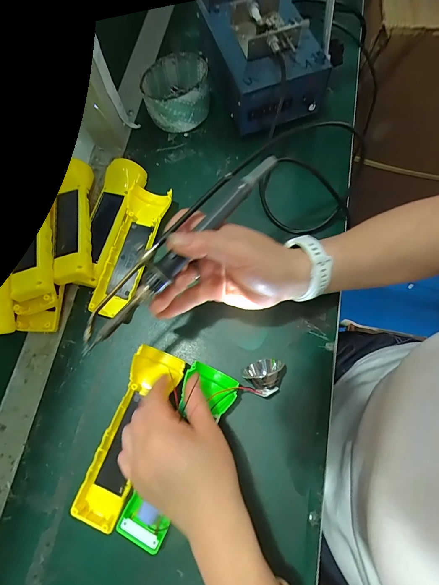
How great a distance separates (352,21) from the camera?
0.47 metres

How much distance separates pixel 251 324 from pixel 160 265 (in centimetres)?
14.2

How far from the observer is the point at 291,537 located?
0.929ft

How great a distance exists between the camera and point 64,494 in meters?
0.30

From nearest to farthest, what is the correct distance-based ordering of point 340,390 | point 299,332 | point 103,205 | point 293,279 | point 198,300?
point 293,279
point 198,300
point 299,332
point 103,205
point 340,390

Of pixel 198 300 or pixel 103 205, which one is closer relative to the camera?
pixel 198 300

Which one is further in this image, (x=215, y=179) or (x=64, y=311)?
(x=215, y=179)

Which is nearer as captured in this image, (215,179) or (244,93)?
(244,93)

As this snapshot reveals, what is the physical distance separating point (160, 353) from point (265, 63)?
0.36 m

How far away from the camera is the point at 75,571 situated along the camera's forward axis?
28.4cm

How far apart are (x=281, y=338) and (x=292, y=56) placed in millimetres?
326

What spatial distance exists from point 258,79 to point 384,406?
37.4 cm

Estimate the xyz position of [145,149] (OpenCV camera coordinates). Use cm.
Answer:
(-10.1, -19.5, 42.7)

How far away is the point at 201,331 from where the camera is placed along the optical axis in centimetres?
34.7

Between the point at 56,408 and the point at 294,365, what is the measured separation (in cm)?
25.6

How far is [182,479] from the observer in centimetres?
22.2

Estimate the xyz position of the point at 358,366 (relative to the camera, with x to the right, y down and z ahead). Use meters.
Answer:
(0.189, 0.100, 0.426)

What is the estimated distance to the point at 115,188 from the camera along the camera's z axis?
1.272ft

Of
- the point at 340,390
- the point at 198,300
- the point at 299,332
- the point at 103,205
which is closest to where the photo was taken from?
the point at 198,300

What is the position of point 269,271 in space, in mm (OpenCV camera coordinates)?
(39, -16, 245)

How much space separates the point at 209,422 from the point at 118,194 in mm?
285

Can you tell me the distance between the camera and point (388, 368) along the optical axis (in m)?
0.38

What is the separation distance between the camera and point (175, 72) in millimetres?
427
